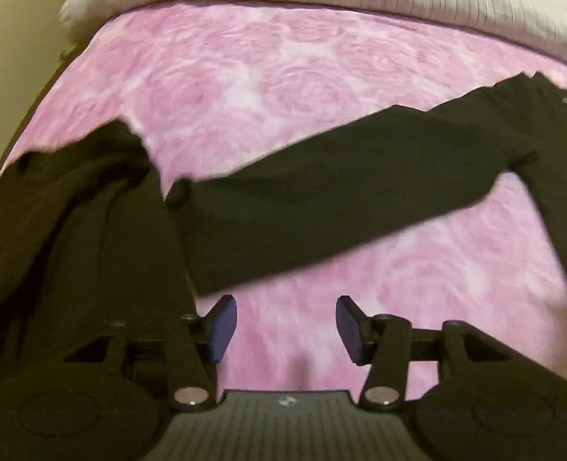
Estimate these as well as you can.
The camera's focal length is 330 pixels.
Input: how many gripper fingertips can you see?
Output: two
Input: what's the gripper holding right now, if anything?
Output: nothing, it's empty
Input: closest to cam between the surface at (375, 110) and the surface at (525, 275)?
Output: surface at (525, 275)
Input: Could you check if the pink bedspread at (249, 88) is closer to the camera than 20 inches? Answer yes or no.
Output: Yes
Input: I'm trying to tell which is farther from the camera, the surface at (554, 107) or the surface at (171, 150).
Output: surface at (554, 107)
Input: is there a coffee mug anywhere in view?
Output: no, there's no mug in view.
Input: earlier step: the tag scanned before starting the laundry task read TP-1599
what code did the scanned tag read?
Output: TP-1599
